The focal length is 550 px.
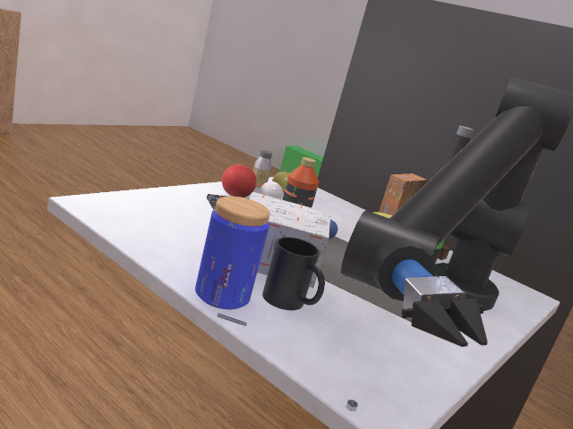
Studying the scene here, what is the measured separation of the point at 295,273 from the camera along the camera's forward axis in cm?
84.0

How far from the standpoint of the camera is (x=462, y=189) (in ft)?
2.736

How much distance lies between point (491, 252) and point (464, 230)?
68 millimetres

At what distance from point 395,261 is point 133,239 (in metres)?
0.471

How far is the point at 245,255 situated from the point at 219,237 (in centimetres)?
4.5

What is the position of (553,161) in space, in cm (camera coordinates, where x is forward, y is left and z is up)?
(132.3, -63.6, 12.7)

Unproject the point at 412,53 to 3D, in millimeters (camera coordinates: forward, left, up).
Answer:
(1512, -344, 442)

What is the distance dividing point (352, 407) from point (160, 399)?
3.236 ft

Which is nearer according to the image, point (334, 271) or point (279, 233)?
point (279, 233)

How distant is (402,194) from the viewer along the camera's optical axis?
1136 mm

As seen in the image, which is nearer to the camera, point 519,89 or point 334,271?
point 519,89

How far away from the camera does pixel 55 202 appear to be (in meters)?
1.022

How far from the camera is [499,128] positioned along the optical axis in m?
0.906

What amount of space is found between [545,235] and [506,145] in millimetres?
568

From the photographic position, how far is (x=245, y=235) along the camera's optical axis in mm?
772

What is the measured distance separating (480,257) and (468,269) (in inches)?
1.22

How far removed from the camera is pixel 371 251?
0.765 metres

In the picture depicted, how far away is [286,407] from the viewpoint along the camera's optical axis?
1616mm

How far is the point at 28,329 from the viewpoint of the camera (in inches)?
64.81

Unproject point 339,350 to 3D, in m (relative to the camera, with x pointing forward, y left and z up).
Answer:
(0.792, -0.077, -0.196)
